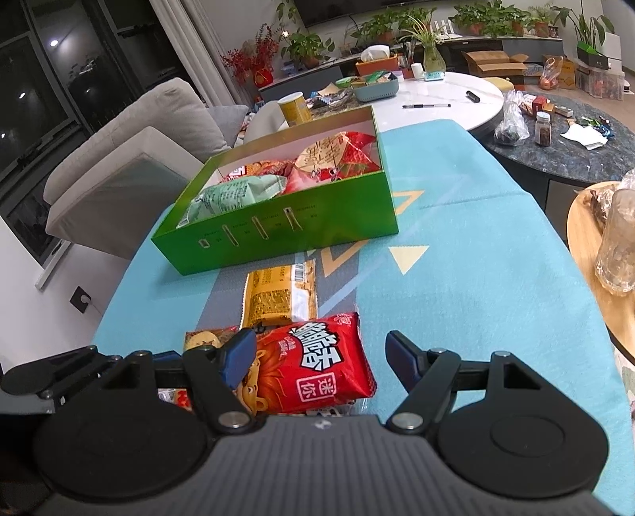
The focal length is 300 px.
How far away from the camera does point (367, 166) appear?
0.295m

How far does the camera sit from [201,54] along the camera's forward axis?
172.3 centimetres

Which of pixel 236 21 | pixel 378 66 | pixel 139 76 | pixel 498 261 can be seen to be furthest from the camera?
pixel 236 21

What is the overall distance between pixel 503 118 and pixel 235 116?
0.757m

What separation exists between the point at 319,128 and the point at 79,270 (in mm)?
1174

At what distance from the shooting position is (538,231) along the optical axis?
21.4 centimetres

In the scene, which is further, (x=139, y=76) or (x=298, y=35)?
(x=298, y=35)

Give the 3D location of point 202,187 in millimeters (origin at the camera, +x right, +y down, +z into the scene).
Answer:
(-183, -117, 420)

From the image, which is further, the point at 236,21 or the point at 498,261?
the point at 236,21

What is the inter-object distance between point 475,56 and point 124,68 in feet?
7.898

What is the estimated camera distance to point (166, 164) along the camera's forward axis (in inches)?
19.61

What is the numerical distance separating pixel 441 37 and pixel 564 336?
2.474 metres

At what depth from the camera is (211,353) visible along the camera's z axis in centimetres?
9.2

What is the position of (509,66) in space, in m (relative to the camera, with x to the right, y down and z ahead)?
(1.299, -1.352, 1.372)

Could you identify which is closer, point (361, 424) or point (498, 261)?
point (361, 424)

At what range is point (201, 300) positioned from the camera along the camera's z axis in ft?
1.021

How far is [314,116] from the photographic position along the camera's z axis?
0.924 m

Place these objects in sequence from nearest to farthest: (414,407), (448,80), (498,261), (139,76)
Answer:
(414,407)
(498,261)
(448,80)
(139,76)

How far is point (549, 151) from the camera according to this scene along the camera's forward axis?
54.0 centimetres

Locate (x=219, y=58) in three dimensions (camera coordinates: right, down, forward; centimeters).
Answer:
(-82.8, -167.6, 188.4)

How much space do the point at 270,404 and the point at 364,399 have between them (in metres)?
0.064

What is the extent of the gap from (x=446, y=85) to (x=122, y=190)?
1006 mm

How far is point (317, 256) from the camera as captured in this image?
29.4cm
